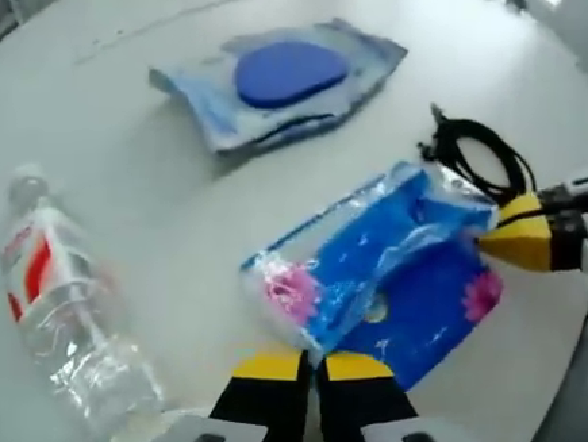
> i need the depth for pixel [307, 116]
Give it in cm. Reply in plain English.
The camera's distance to pixel [307, 116] comes out to 19.7 cm.
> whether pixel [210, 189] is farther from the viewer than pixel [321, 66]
No
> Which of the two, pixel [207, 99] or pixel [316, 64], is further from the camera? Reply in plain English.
Measured from the camera, the farther of pixel [207, 99] and pixel [316, 64] is pixel [316, 64].
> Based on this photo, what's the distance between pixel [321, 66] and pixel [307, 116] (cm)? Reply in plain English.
Measured in 3D, the distance from pixel [321, 66] to pixel [307, 116] is 6.8 cm.
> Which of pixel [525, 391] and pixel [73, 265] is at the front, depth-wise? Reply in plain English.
Between pixel [525, 391] and pixel [73, 265], the one closer to the camera is pixel [73, 265].
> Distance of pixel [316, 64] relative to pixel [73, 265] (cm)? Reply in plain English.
A string stretched from pixel [73, 265] to pixel [316, 64] would measure 23.5 cm.
